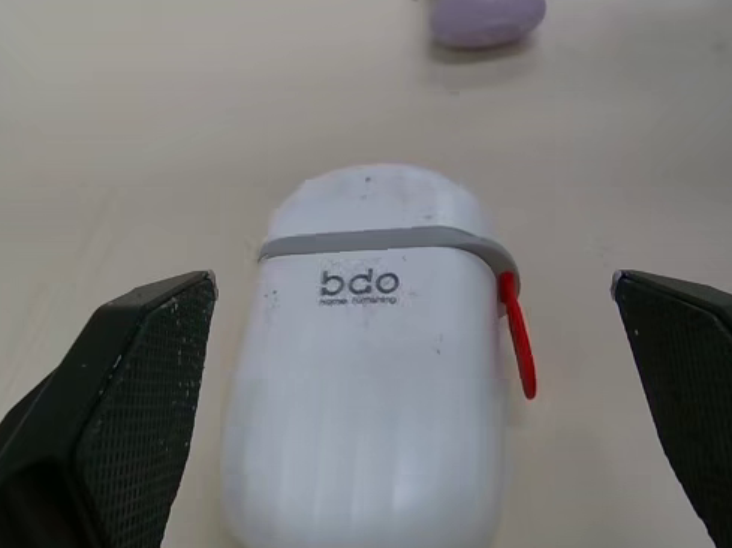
Need depth of the spot at pixel (x=391, y=274) from the camera.
[A] 25 cm
[B] 14 cm
[C] 44 cm
B
quick q: the spot at pixel (x=108, y=229) farther from cam than the spot at pixel (x=57, y=378)?
[A] No
[B] Yes
B
How far from the camera would you say the spot at pixel (x=300, y=198) is?
[A] 16 cm
[B] 35 cm
[C] 167 cm
[D] 77 cm
A
please estimate depth for the spot at pixel (x=127, y=409)
[A] 13 cm
[B] 7 cm
B
Can you tell how far the spot at pixel (x=385, y=484) is from the camera?
[A] 21 cm
[B] 40 cm
[C] 6 cm
[D] 11 cm
D
What distance separates the spot at pixel (x=300, y=198) from the spot at pixel (x=57, y=378)?
[A] 4 cm
[B] 6 cm
[C] 2 cm
[D] 10 cm
D
Compute the norm of the vector from the spot at pixel (x=78, y=530) to the spot at pixel (x=385, y=484).
[A] 6 cm
[B] 3 cm
[C] 11 cm
[D] 20 cm
A
